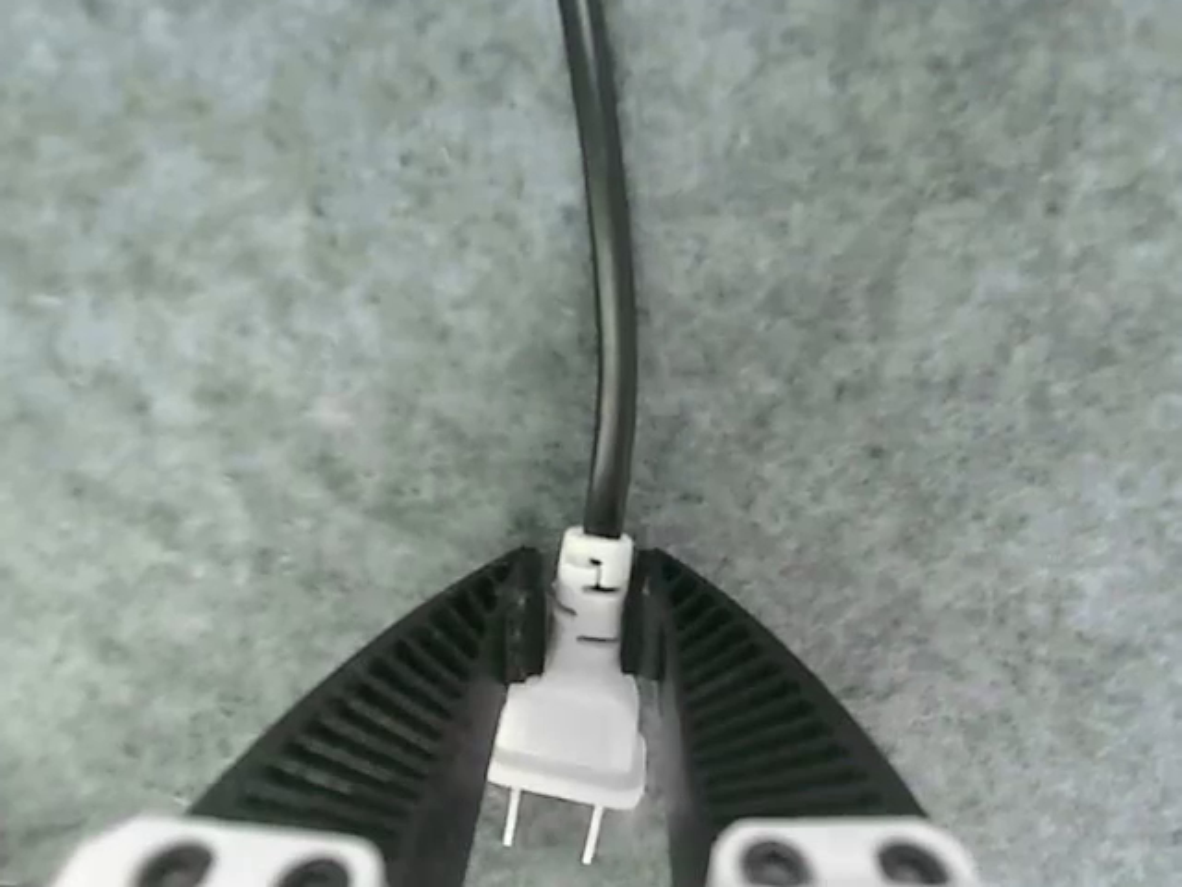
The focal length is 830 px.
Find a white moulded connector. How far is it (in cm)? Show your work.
Location: (567, 734)
Opposite edges: (561, 799), (622, 536)
Span in pixels = √((622 − 561)² + (799 − 536)²) = 270 px
Physical span ≈ 4.1 cm
Distance from the camera = focal length × physical span / span in pixels = 830 × 4.1 / 270 = 12.6 cm
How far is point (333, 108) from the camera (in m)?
0.11
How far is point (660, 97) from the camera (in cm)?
10.8
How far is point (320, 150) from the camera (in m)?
0.11
